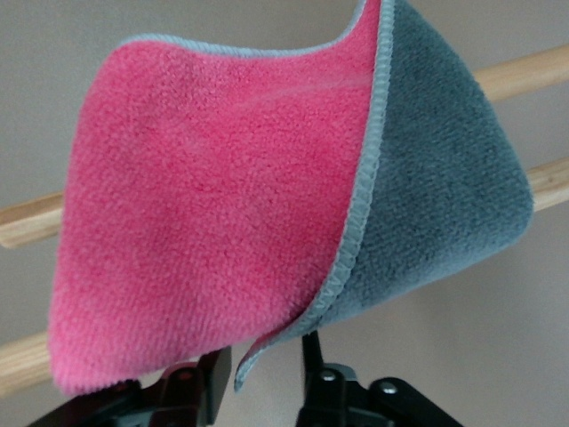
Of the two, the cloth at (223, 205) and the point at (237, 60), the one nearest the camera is the cloth at (223, 205).
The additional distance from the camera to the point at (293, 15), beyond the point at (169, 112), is 4.3 inches.
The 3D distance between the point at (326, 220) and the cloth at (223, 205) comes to 1.2 inches.
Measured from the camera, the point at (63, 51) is 8.0 inches away.
